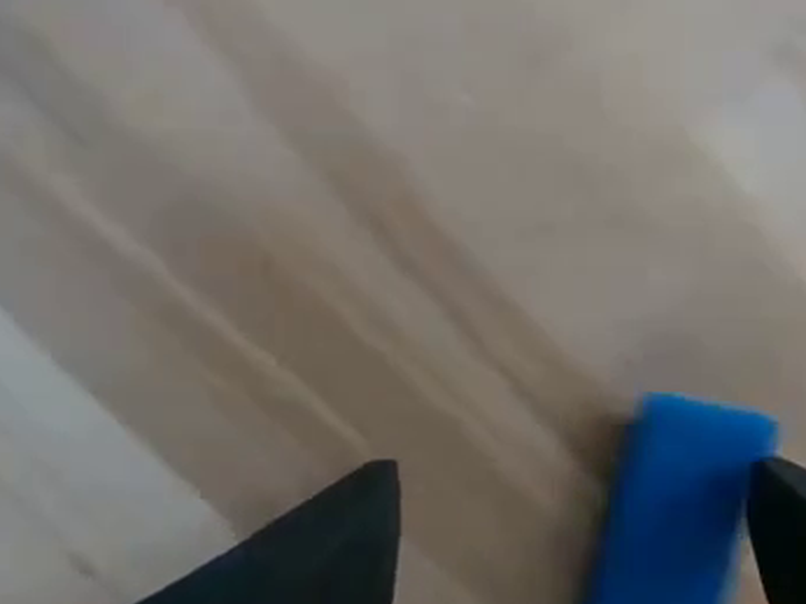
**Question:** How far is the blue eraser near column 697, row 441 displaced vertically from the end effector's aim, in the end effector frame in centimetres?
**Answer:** Up: 0.6 centimeters.

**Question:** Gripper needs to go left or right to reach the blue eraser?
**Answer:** Right.

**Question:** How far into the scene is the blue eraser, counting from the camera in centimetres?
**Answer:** Approximately 10.9 centimeters.

